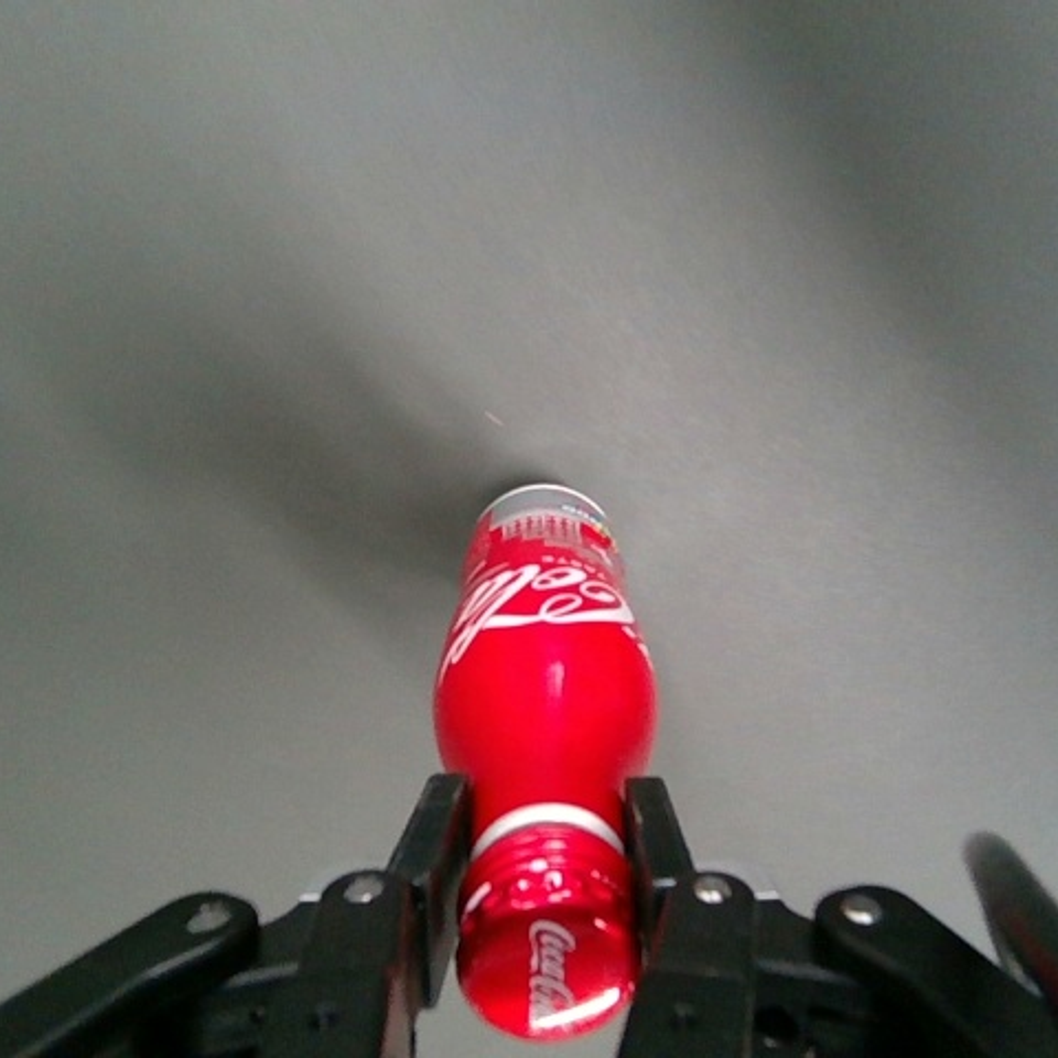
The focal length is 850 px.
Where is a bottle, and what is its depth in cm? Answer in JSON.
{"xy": [541, 684], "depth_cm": 17.2}
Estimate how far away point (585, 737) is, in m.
0.164
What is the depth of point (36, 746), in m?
0.304
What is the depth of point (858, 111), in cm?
28.8
